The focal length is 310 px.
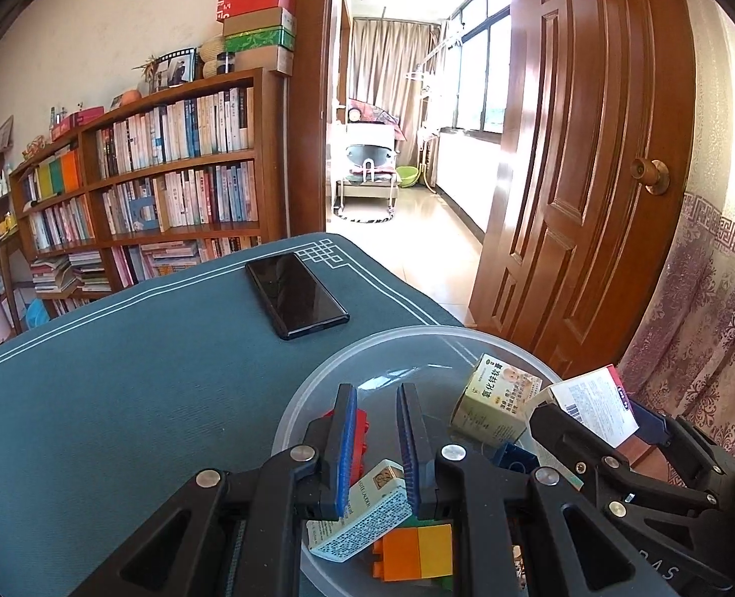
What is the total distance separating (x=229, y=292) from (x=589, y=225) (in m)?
0.791

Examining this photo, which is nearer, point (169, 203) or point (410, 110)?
point (169, 203)

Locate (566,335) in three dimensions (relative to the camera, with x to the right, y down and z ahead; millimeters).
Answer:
(546, 95, 724)

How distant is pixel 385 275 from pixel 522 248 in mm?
806

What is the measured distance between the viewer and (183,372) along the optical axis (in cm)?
24.8

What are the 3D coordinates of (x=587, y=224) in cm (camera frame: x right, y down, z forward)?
(55.5, -19.5, 62.6)

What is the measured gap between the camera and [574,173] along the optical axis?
26.12 inches

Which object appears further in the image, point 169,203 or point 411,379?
point 169,203

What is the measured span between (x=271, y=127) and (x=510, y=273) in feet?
3.254

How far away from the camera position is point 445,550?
120 mm

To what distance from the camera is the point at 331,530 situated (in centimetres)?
12.3

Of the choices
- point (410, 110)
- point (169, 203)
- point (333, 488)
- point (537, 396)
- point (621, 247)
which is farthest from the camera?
point (410, 110)

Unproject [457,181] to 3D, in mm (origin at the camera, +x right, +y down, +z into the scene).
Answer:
(1078, -1419, 3460)

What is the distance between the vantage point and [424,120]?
3987 mm

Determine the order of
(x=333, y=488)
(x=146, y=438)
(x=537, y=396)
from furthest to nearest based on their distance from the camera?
(x=146, y=438)
(x=537, y=396)
(x=333, y=488)

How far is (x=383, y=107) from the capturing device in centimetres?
405.6

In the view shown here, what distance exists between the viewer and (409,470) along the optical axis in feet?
0.252

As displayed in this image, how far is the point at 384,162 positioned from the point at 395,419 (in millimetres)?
2908

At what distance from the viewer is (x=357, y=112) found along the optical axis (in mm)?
4050

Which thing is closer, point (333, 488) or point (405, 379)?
point (333, 488)

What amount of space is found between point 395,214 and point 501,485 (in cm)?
323.8

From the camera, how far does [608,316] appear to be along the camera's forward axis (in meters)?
0.557

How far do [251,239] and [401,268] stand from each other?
1.276m
